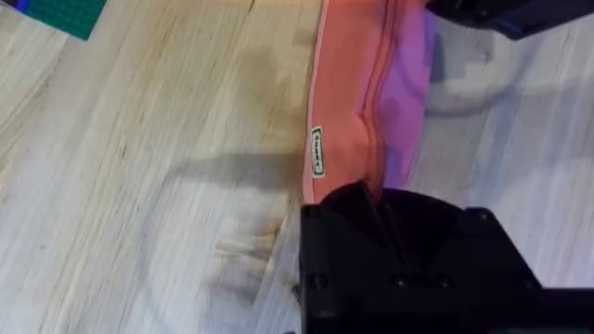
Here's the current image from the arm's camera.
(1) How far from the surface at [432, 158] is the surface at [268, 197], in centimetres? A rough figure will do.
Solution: That's roughly 14 cm.
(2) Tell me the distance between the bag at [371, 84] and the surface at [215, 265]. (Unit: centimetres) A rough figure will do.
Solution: Approximately 19 cm.
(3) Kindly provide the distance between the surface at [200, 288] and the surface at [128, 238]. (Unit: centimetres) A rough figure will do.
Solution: Looks like 7 cm.
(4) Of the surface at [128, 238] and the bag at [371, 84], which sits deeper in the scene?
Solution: The surface at [128, 238], by depth.
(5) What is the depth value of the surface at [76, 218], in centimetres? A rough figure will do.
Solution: Somewhere near 28 cm.
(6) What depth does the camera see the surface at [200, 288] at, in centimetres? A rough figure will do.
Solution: Its depth is about 28 cm.
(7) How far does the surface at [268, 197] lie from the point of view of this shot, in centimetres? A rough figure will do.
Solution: It's about 28 cm away.
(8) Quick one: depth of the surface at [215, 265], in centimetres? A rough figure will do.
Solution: Its depth is about 28 cm.
